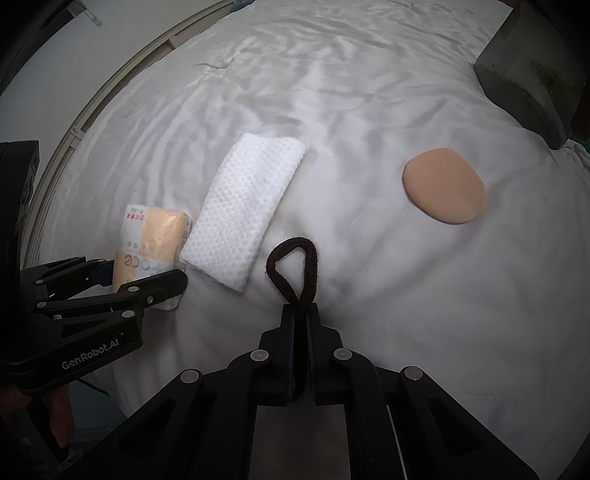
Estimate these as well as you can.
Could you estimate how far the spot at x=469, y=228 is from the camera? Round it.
The spot at x=469, y=228 is at a depth of 10 centimetres.
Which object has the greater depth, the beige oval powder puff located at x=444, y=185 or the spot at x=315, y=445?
Looking at the beige oval powder puff located at x=444, y=185 and the spot at x=315, y=445, the one further back is the beige oval powder puff located at x=444, y=185.
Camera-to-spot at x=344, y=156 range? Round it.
As far as I can tell, the spot at x=344, y=156 is 14 centimetres from the camera.
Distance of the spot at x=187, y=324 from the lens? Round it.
Along the camera's viewing axis, the spot at x=187, y=324 is 13 centimetres out.
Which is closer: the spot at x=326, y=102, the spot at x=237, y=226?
Measured from the camera, the closer of the spot at x=326, y=102 and the spot at x=237, y=226 is the spot at x=237, y=226.
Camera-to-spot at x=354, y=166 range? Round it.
The camera sees the spot at x=354, y=166 at a depth of 13 centimetres.
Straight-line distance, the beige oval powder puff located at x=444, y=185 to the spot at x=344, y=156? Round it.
Taking depth into account, the beige oval powder puff located at x=444, y=185 and the spot at x=344, y=156 are 7 centimetres apart.
